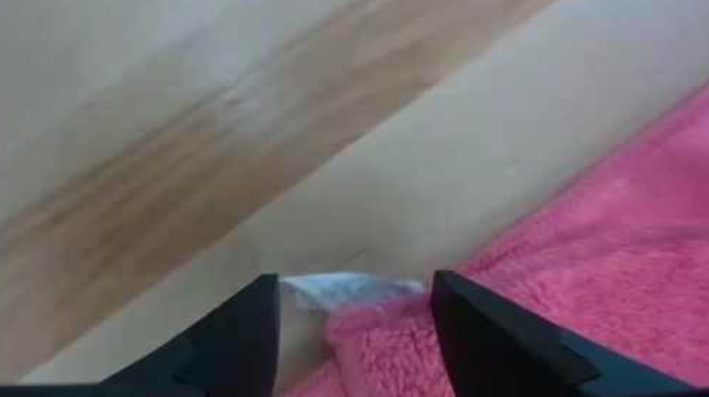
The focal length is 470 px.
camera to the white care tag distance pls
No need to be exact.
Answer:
Estimated at 4in.
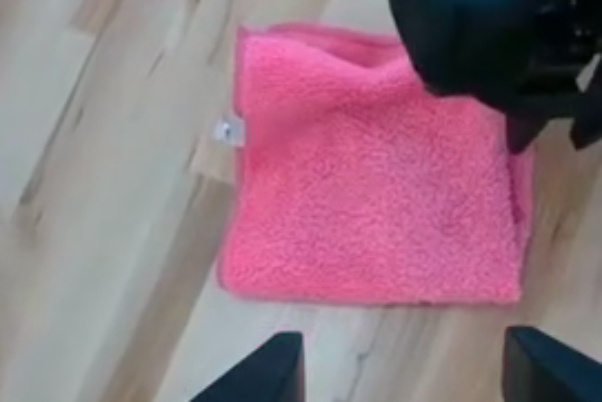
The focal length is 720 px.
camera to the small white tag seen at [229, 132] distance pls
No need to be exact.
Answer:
Estimated at 16in.
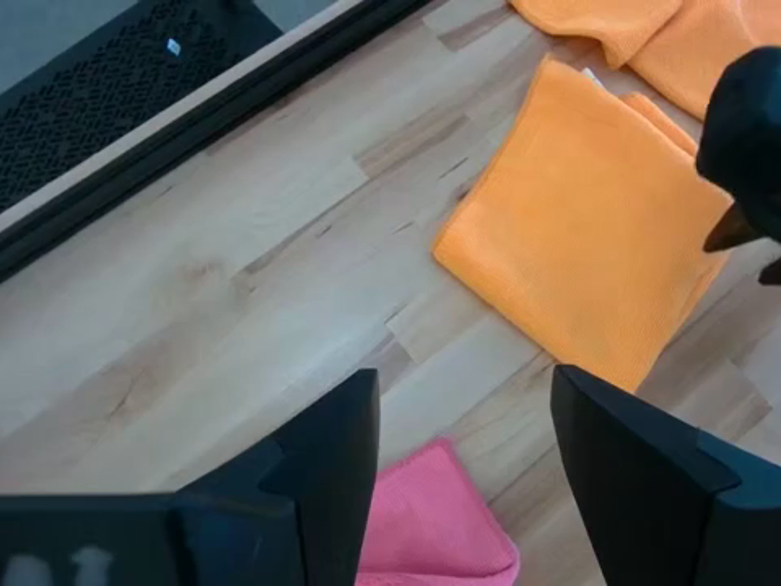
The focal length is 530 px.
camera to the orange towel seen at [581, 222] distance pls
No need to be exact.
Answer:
Estimated at 15in.
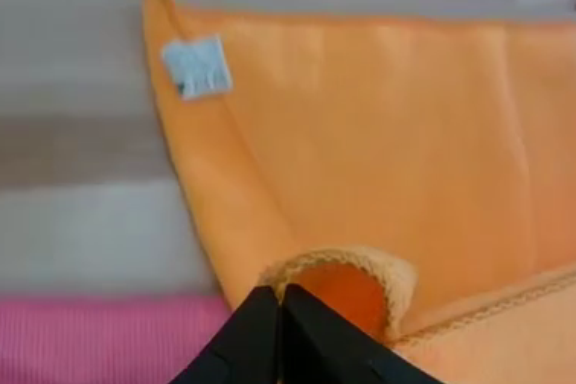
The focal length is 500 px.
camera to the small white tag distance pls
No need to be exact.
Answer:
Estimated at 8in.
